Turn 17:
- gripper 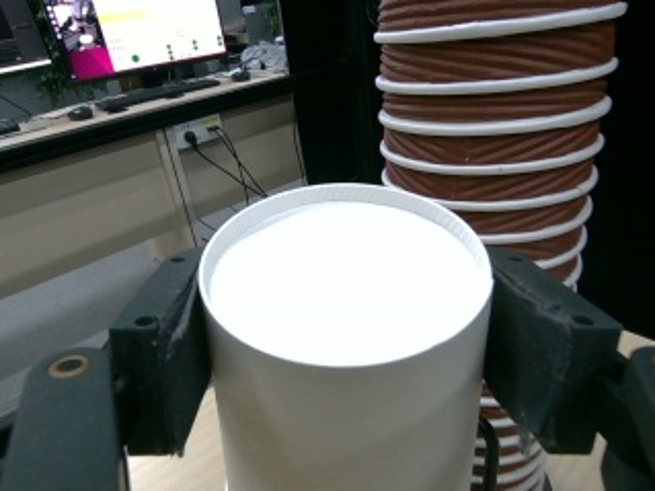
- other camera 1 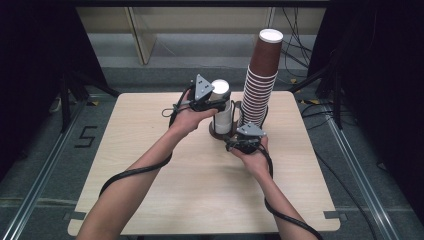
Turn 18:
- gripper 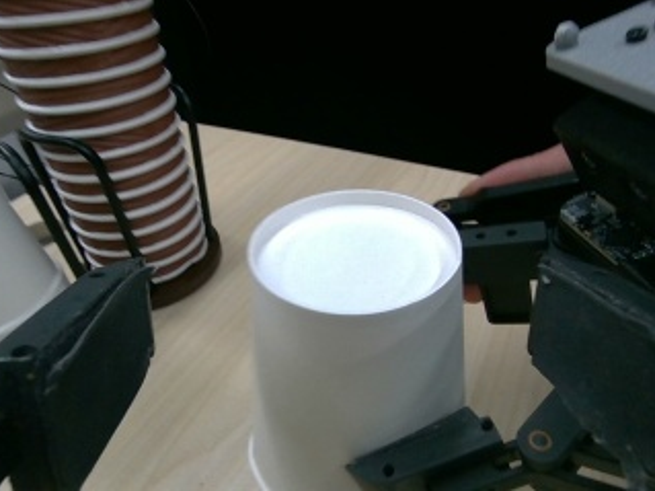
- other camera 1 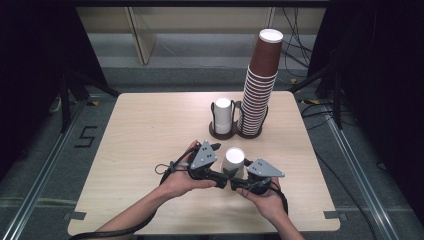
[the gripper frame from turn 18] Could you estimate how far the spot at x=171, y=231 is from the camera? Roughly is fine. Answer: 29 centimetres
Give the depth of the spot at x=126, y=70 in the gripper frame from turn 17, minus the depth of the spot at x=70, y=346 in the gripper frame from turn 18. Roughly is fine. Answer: 151 centimetres
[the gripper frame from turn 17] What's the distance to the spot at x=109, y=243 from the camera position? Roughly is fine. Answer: 141 centimetres
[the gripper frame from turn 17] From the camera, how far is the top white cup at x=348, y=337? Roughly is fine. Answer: 8 centimetres
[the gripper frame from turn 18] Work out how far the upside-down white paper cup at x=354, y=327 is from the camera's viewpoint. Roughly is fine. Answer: 10 centimetres
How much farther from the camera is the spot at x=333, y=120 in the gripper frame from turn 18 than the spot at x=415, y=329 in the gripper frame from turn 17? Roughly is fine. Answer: 68 centimetres
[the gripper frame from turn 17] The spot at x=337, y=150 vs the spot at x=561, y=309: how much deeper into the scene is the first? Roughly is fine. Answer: 135 centimetres
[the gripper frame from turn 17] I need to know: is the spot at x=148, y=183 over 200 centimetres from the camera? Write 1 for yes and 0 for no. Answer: 0
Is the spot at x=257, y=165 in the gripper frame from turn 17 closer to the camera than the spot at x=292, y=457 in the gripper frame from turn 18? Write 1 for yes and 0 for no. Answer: 0
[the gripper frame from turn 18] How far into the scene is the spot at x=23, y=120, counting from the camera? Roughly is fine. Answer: 142 centimetres
